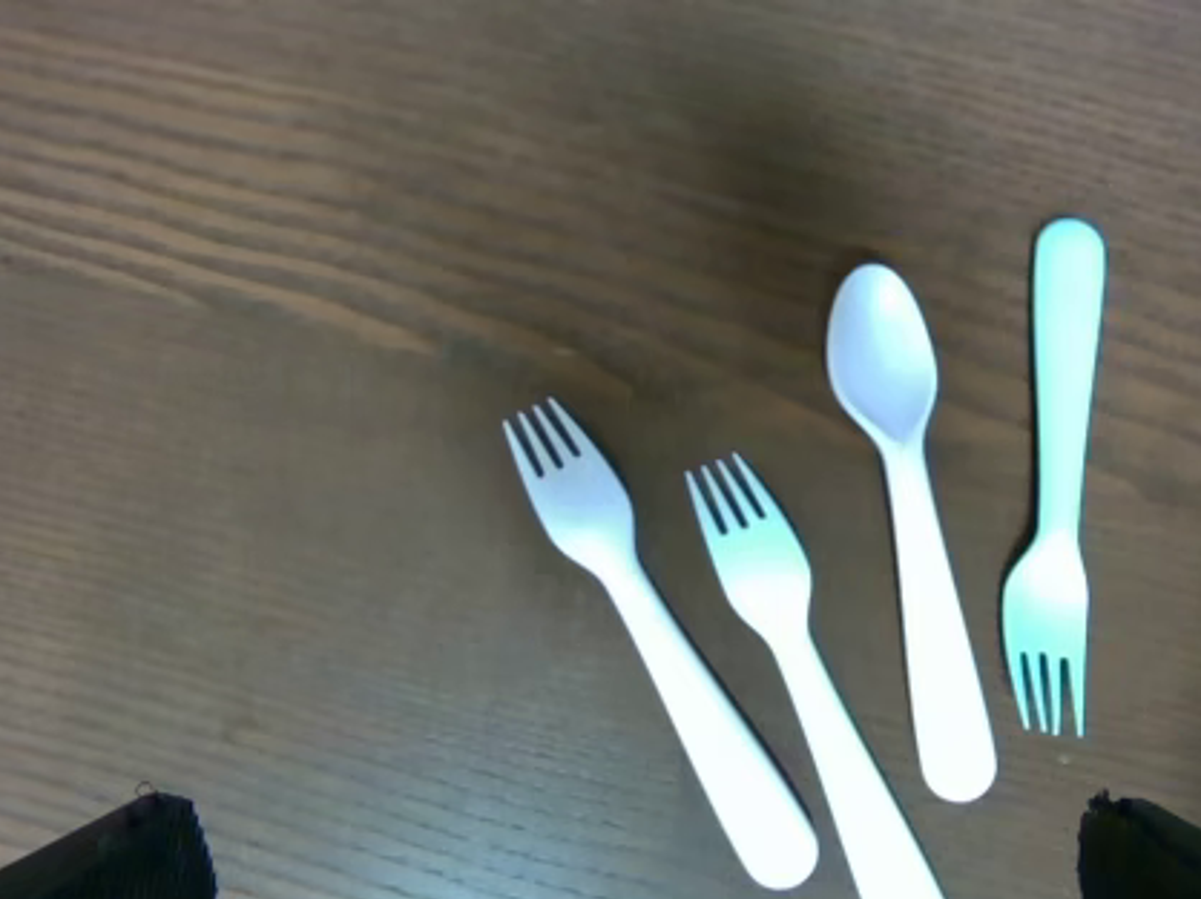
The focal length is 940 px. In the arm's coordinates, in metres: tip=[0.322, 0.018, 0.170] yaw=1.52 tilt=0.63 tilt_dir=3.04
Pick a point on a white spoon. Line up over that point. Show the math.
White spoon: at (886, 371)
Spot straight below the gripper: (603, 739)
Error right in the picture ≈ 0.086 m
Error up in the picture ≈ 0.112 m
Picture right, in the arm's axes = (cos(yaw), sin(yaw)) = (cos(1.52), sin(1.52)) = (0.051, 0.999)
Picture up, in the arm's axes = (-sin(yaw), cos(yaw)) = (-0.999, 0.051)
Move = error right × picture right + error up × picture up = 0.086 × (0.051, 0.999) + 0.112 × (-0.999, 0.051) = (-0.108, 0.092) m
Target = tip + move = (0.322, 0.018) + (-0.108, 0.092) = (0.214, 0.110) m
Distance to move = √((-0.108)² + 0.092²) = 0.142 m
Lined up before the move (within 0.02 m)? 0.142 ≥ 0.02, so no
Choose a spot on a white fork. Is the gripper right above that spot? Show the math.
White fork: at (1044, 590)
Spot straight below the gripper: (603, 739)
Error right in the picture ≈ 0.132 m
Error up in the picture ≈ 0.045 m
Picture right, in the arm's axes = (cos(yaw), sin(yaw)) = (cos(1.52), sin(1.52)) = (0.051, 0.999)
Picture up, in the arm's axes = (-sin(yaw), cos(yaw)) = (-0.999, 0.051)
Move = error right × picture right + error up × picture up = 0.132 × (0.051, 0.999) + 0.045 × (-0.999, 0.051) = (-0.038, 0.134) m
Target = tip + move = (0.322, 0.018) + (-0.038, 0.134) = (0.284, 0.152) m
Distance to move = √((-0.038)² + 0.134²) = 0.139 m
Lined up (within 0.02 m)? 0.139 ≥ 0.02, so no
